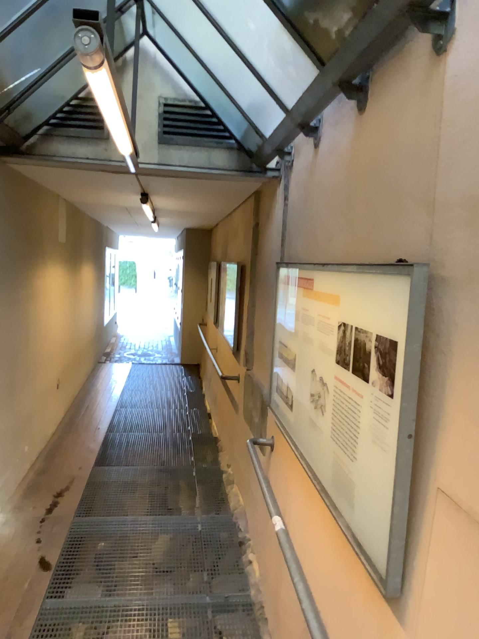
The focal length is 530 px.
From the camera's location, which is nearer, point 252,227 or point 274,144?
point 274,144

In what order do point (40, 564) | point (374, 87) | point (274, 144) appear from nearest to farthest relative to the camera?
point (374, 87) → point (274, 144) → point (40, 564)

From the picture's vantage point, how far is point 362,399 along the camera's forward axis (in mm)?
1683

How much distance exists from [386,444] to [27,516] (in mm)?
3294

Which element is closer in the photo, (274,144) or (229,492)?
(274,144)

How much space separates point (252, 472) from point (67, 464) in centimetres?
179

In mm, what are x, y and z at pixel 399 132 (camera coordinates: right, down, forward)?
(485, -567, 1615)

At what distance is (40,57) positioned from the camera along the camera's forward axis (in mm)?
2678

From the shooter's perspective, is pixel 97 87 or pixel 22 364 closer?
pixel 97 87

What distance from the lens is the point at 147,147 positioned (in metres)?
3.60

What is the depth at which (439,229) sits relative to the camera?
1.36 metres

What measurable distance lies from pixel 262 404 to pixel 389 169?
2.59m

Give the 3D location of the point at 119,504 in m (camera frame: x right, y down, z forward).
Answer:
(-0.96, 1.48, 4.18)

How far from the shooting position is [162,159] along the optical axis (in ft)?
12.1

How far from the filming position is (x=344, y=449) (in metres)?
1.83

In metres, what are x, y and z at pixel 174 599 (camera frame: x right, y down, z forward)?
(-0.39, 1.64, 3.09)

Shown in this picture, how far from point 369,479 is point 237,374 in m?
3.38

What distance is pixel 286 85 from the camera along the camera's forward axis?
88.1 inches

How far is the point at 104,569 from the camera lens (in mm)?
3324

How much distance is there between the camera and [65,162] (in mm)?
3715

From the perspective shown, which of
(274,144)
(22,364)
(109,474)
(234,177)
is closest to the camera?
(274,144)

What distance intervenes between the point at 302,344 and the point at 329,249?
47 centimetres

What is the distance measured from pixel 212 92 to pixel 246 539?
10.0 ft
